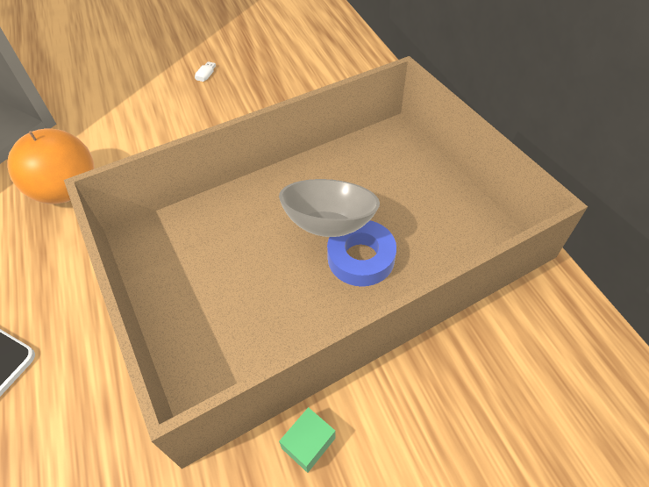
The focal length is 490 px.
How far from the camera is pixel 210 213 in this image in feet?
1.68

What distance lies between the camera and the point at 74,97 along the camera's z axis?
0.64m

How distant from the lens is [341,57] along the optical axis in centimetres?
68.0

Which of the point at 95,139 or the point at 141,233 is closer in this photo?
the point at 141,233

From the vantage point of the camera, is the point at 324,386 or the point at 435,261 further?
the point at 435,261

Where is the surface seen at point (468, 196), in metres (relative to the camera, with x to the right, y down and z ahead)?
(0.153, -0.049, 0.517)

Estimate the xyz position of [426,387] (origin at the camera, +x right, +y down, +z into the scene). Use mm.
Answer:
(83, 117, 399)

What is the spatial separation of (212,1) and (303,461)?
71.1 centimetres

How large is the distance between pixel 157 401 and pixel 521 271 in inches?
12.83

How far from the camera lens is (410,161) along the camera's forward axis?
0.55 m

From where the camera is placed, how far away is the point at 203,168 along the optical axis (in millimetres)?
506

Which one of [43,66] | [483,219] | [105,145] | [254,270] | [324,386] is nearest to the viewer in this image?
[324,386]

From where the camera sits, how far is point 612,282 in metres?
0.79

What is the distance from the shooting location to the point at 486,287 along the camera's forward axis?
1.403 ft

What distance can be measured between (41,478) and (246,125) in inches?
13.59

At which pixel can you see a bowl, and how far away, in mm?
(328, 205), 488 mm

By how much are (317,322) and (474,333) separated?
5.41 inches

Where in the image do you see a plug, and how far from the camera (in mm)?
[204, 71], 650 mm

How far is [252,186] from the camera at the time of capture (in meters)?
0.53

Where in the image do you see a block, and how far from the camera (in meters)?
[308, 440], 0.357 meters
